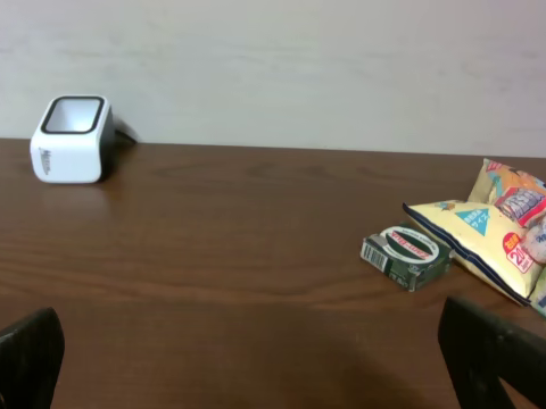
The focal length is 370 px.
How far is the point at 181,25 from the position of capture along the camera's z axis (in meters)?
0.52

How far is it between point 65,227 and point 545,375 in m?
0.43

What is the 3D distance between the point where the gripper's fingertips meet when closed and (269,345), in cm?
20.6

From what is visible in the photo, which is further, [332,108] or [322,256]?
[332,108]

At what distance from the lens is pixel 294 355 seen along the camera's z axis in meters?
0.28

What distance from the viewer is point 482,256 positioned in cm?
36.8

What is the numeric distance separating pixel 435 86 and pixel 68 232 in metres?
0.55

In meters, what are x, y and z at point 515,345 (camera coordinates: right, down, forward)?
(0.047, 0.028, 0.076)

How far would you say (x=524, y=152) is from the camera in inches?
25.67

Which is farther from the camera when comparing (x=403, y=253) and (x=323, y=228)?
(x=323, y=228)

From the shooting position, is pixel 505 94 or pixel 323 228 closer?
pixel 323 228

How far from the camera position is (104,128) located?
0.49 metres

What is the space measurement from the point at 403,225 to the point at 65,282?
0.34 meters

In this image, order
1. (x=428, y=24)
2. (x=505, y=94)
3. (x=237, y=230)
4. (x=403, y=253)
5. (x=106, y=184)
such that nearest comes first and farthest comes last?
1. (x=403, y=253)
2. (x=237, y=230)
3. (x=106, y=184)
4. (x=428, y=24)
5. (x=505, y=94)

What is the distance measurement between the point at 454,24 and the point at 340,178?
27.2 cm

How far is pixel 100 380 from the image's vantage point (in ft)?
0.82

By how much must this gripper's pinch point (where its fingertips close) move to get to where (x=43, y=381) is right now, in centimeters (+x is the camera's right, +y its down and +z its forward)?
(-4.5, 0.6, -1.4)

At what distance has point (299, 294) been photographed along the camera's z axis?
335 millimetres

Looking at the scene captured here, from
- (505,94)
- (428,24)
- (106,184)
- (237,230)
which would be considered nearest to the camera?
(237,230)

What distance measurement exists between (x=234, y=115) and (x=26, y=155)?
0.34m

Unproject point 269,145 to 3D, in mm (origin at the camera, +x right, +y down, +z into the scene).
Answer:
(-8, -97, 616)

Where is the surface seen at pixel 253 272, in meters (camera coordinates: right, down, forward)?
(-0.020, 0.065, 0.356)

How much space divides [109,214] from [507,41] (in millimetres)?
604

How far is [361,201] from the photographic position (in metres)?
0.48

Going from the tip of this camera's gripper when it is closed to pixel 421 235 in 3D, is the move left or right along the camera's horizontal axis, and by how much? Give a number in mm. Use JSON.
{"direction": "right", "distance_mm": 157}

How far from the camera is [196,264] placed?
1.181 ft

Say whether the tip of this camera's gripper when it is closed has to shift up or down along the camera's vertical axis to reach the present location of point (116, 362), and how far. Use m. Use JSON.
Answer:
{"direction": "down", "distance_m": 0.082}
